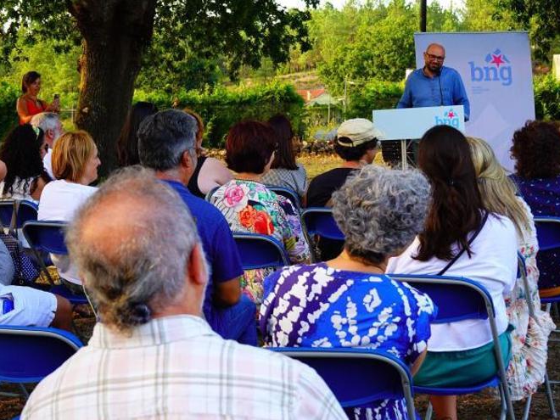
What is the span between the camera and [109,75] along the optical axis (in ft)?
39.4

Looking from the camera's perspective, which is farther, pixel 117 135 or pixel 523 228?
pixel 117 135

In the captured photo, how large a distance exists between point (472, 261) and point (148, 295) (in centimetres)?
212

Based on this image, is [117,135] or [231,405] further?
[117,135]

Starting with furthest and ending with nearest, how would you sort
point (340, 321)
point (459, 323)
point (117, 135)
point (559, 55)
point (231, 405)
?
point (559, 55) > point (117, 135) > point (459, 323) > point (340, 321) > point (231, 405)

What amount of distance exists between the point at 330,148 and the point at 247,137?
66.0 ft

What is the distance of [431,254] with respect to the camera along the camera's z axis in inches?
132

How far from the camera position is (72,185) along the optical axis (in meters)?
4.94

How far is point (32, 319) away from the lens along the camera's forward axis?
154 inches

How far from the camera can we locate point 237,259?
306cm

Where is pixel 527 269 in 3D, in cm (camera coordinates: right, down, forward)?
(114, 27, 403)

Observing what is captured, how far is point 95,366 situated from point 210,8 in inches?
527

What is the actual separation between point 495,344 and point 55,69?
192ft

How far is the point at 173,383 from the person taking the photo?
4.63ft

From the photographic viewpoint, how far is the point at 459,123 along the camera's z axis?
748cm

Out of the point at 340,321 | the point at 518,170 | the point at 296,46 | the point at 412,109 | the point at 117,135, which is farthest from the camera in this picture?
the point at 296,46

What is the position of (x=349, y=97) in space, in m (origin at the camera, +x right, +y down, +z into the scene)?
(2.27, -3.71, 28.47)

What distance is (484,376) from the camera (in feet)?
10.8

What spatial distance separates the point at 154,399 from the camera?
55.4 inches

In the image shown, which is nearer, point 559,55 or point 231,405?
point 231,405

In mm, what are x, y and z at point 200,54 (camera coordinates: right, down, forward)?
(-1469, -2875, 15958)

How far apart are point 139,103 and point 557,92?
73.0ft

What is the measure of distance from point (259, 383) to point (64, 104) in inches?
1374
